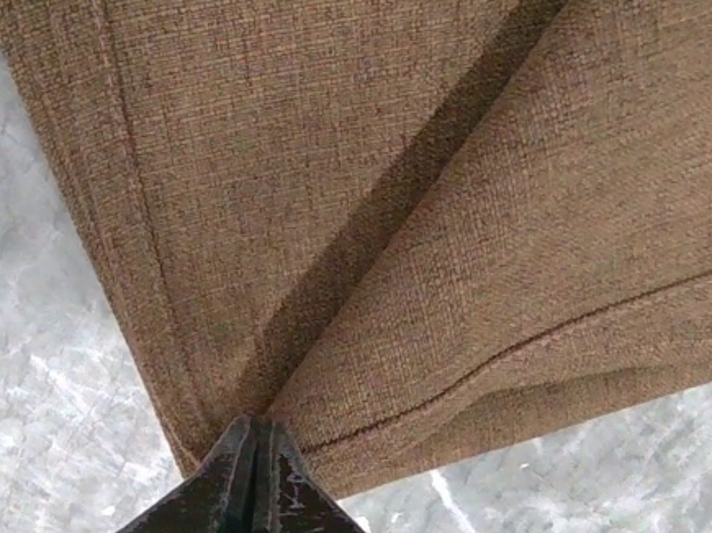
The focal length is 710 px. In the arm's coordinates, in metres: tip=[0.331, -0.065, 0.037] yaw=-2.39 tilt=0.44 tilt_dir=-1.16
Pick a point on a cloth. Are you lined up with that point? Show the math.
Cloth: at (488, 188)
Spot straight below the gripper: (252, 382)
Offset right in the picture ~ 0.046 m
Offset up in the picture ~ 0.048 m
Picture right, in the arm's axes = (cos(yaw), sin(yaw)) = (cos(-2.39), sin(-2.39)) = (-0.731, -0.683)
Picture up, in the arm's axes = (-sin(yaw), cos(yaw)) = (0.683, -0.731)
Move = offset right * picture right + offset up * picture up = 0.046 * (-0.731, -0.683) + 0.048 * (0.683, -0.731) = (-0.001, -0.067) m
New position = tip + move = (0.331, -0.065) + (-0.001, -0.067) = (0.330, -0.132) m
Length of the move = sqrt((-0.001)**2 + (-0.067)**2) = 0.067 m
Lined up (within 0.02 m)? 0.067 >= 0.02, so no
